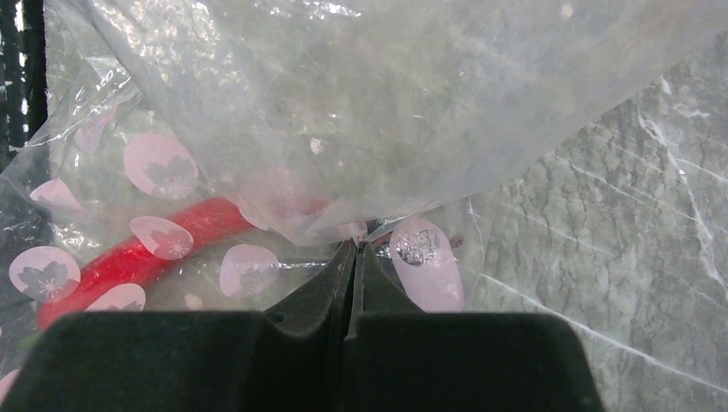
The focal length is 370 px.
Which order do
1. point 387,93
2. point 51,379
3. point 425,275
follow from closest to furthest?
point 51,379 → point 425,275 → point 387,93

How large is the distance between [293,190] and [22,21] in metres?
0.151

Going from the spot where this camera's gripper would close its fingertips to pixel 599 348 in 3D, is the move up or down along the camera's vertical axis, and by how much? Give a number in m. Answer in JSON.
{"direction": "down", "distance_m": 0.064}

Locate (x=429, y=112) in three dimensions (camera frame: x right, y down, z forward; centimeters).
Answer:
(3.0, -4.6, 18.9)

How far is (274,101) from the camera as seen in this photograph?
18.7cm

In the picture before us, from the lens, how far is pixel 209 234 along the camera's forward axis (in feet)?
0.648

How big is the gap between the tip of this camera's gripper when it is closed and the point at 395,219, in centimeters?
4.7

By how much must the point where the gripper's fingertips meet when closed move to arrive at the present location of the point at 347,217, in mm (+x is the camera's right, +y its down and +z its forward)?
(-7, -12, 48)

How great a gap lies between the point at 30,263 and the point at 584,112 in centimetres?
27.4

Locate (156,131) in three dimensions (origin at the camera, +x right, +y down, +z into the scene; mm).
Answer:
(-112, -38, 194)

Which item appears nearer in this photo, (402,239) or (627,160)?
(402,239)

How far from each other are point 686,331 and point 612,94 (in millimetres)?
141

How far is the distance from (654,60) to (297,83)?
0.182 m

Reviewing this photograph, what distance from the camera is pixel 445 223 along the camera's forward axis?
19.7 centimetres

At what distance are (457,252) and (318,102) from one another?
0.350ft

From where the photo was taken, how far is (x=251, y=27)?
18.1 cm

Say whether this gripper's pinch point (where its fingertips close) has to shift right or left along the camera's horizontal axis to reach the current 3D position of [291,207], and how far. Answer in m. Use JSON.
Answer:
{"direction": "left", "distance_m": 0.036}

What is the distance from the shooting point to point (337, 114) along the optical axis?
188 millimetres

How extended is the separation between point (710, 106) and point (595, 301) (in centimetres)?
11.8

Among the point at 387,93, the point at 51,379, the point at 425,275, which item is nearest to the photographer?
the point at 51,379

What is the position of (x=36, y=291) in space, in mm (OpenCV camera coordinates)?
(-152, 40, 167)

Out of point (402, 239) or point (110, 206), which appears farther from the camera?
point (110, 206)

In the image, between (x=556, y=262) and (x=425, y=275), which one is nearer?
(x=425, y=275)

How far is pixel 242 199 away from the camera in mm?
198

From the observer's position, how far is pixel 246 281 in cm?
20.1

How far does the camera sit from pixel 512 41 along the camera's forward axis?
0.185 meters

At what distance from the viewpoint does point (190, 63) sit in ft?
0.620
